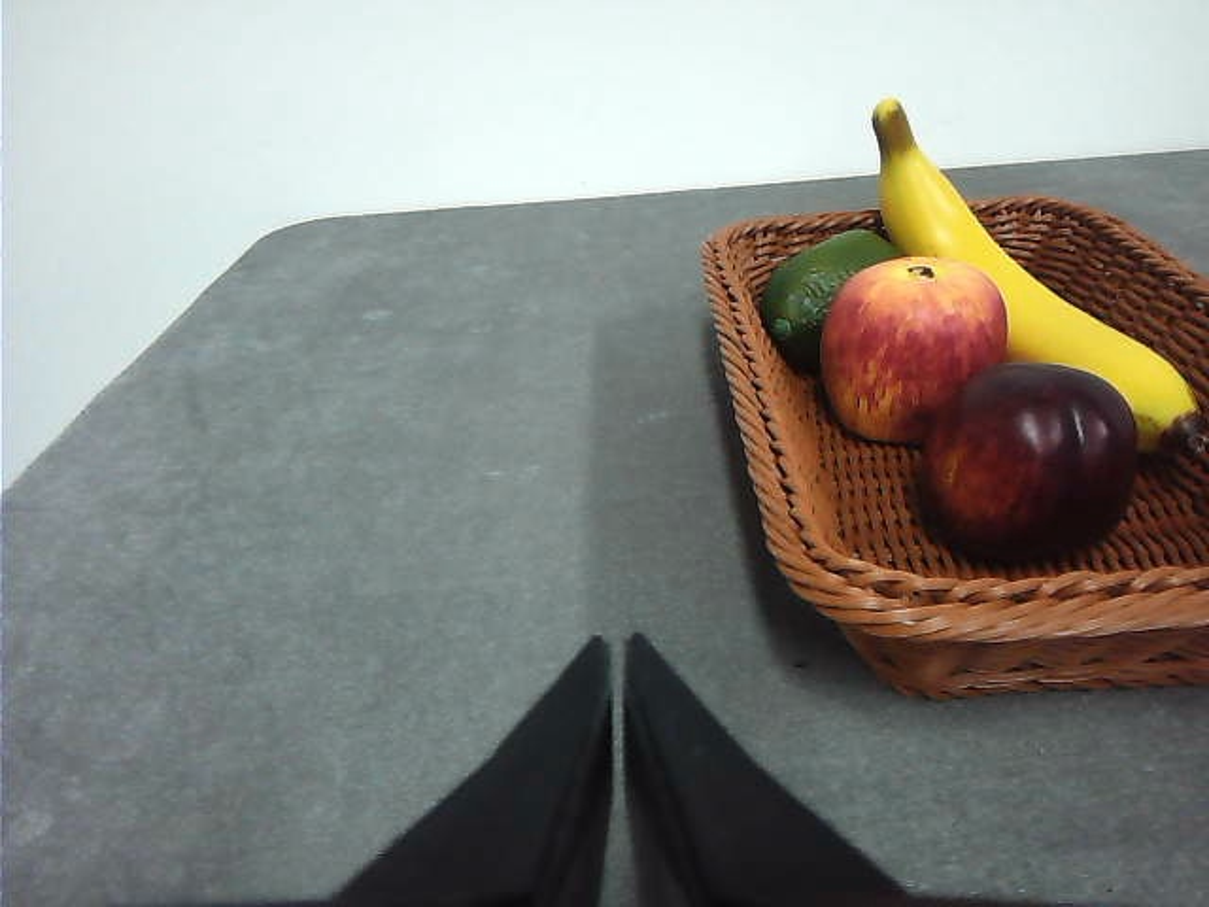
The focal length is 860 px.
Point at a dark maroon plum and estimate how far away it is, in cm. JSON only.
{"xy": [1028, 462], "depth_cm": 25.6}
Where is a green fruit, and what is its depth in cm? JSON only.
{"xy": [818, 288], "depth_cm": 37.8}
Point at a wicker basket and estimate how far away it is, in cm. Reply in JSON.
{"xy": [888, 607], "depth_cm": 20.7}
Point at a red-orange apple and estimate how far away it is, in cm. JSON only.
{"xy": [911, 348], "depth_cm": 31.5}
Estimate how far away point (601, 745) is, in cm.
10.2
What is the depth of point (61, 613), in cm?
31.7
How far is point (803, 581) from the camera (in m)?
0.217
